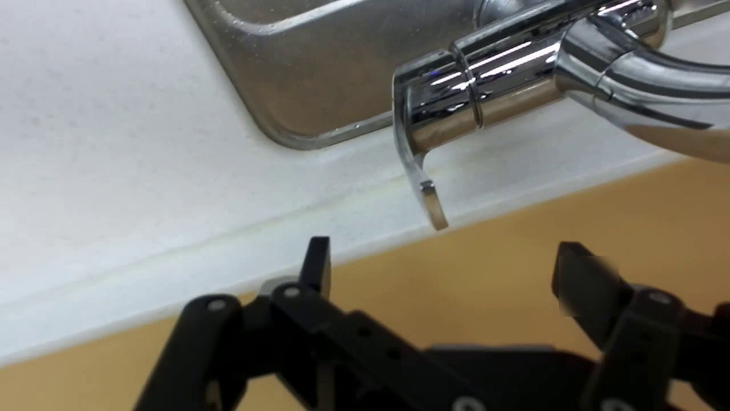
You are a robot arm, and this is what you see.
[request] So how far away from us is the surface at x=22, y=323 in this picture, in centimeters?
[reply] Approx. 36.4 cm.
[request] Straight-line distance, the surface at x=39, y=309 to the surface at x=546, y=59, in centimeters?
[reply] Approx. 43.9 cm.
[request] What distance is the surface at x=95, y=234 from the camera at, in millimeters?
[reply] Approx. 330 mm.
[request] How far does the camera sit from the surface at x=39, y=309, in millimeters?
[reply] Approx. 367 mm.
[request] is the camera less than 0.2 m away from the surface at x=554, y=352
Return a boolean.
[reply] True
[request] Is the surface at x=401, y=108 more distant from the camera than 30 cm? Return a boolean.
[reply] False
